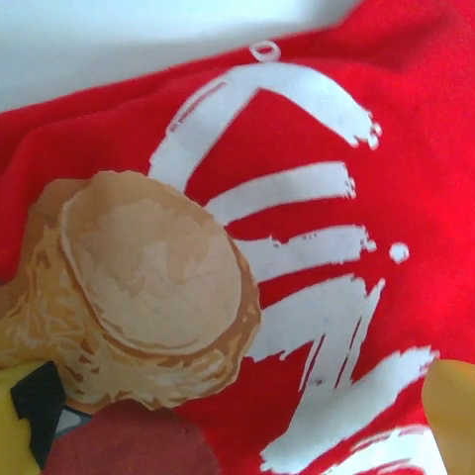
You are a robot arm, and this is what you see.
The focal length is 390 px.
Before grasping the red cloth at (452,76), should you move the gripper right?
a: Yes b: No
a: Yes
Still short of the red cloth after the jaws advance 200 millimeters straight ahead?
a: No b: Yes
a: No
